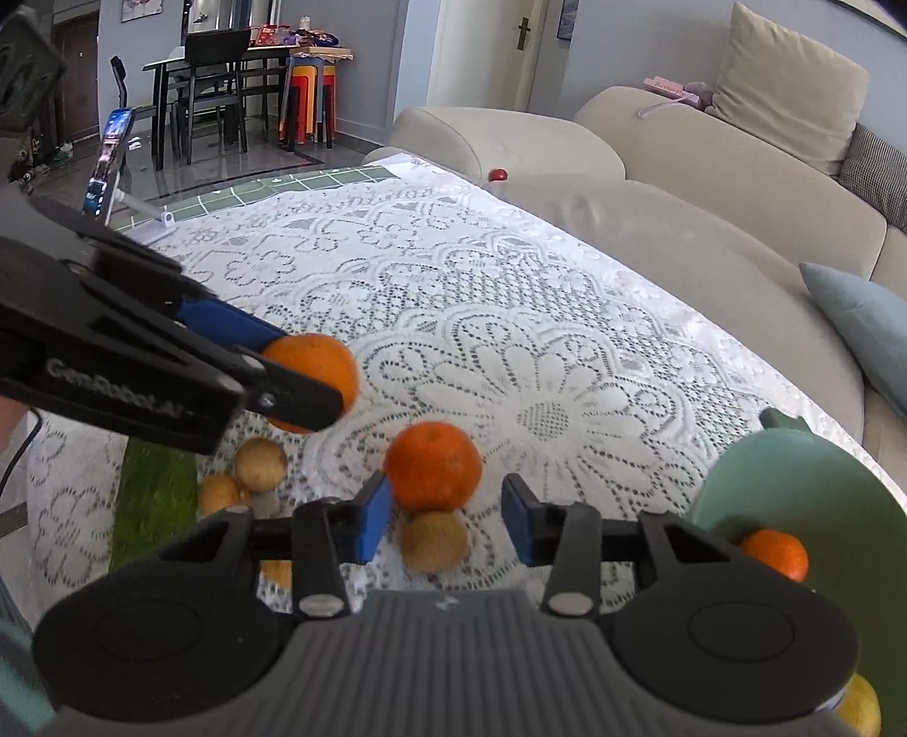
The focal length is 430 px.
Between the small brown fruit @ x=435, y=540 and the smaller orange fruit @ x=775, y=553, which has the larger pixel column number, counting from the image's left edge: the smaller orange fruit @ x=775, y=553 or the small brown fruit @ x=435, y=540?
The smaller orange fruit.
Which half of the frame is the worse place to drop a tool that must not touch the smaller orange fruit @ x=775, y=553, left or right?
Right.
